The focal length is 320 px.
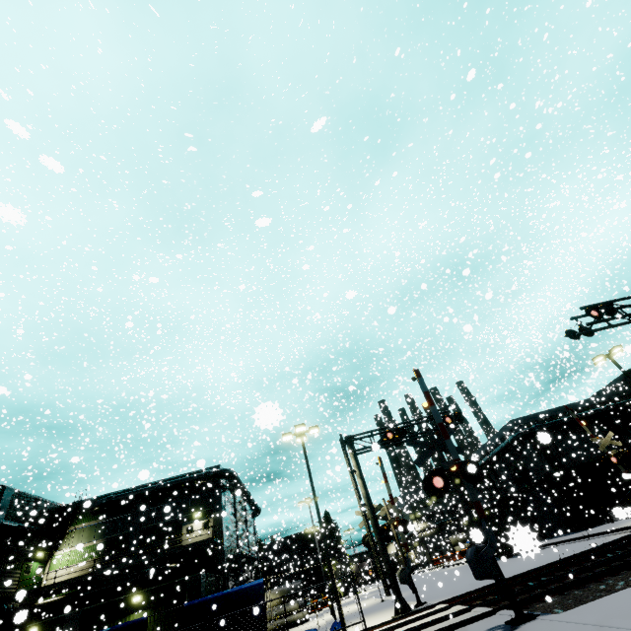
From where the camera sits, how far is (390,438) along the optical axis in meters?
20.1

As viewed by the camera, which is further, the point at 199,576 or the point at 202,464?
the point at 199,576

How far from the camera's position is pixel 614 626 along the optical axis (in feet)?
18.9

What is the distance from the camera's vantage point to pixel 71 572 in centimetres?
2939

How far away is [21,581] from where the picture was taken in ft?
86.5

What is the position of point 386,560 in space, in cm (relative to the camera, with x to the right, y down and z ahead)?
(374, 1281, 1650)

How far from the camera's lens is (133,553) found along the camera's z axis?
30.1m

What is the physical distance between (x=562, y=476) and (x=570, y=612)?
3042 cm

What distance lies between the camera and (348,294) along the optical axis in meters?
5.46

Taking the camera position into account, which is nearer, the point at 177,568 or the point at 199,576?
the point at 199,576

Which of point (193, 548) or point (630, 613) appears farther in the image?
point (193, 548)

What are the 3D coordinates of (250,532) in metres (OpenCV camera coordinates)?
(-9.77, 32.88, 47.72)

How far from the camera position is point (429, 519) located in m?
75.8

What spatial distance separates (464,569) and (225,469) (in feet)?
94.7

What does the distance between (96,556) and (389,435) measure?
31.6 meters

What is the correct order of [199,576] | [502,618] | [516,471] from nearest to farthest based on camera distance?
[502,618]
[199,576]
[516,471]

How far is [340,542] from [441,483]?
75.3 meters

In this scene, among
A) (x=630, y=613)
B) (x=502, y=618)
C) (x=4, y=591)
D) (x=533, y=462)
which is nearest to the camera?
(x=630, y=613)

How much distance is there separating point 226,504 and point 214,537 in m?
8.00

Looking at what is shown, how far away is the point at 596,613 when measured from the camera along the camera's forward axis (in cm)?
781

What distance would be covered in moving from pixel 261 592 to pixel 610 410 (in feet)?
134

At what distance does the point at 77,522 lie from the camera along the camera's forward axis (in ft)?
105

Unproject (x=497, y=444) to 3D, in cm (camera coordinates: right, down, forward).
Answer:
(2290, 1620, 3972)
